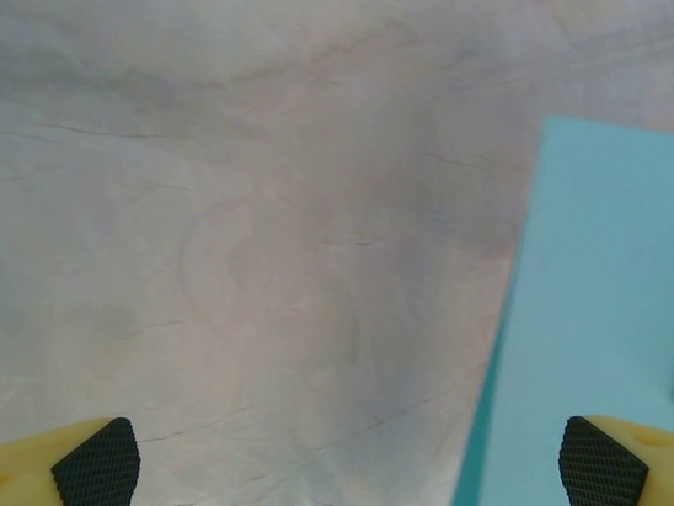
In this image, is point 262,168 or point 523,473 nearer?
point 523,473

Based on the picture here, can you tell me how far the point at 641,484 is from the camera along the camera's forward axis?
68 mm

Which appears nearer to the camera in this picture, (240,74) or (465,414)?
(240,74)

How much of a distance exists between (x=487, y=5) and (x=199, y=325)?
0.796 ft

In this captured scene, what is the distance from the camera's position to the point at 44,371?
12.5cm

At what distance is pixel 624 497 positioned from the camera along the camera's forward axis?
2.85 inches

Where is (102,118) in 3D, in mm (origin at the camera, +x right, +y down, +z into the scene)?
(-65, -37, 134)

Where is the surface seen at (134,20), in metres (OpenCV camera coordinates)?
(-0.058, -0.067, 0.140)

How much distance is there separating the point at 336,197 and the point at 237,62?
0.204ft

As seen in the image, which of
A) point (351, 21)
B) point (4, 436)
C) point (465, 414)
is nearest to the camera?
point (4, 436)

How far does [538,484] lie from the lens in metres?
0.148

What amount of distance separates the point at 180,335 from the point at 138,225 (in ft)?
0.118

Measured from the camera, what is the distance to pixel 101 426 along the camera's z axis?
0.274 ft

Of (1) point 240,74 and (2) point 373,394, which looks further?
(2) point 373,394

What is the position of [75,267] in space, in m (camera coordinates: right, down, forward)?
(-0.070, 0.004, 0.130)

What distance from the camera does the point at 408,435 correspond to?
229 millimetres

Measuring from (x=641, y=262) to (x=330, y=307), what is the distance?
0.110m

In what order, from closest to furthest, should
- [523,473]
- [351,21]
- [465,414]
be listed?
[523,473] < [351,21] < [465,414]

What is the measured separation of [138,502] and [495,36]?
0.288 meters

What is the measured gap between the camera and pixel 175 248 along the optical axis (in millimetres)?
149

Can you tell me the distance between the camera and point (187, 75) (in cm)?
15.1

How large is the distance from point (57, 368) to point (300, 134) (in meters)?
0.111

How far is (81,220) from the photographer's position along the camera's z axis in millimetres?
131
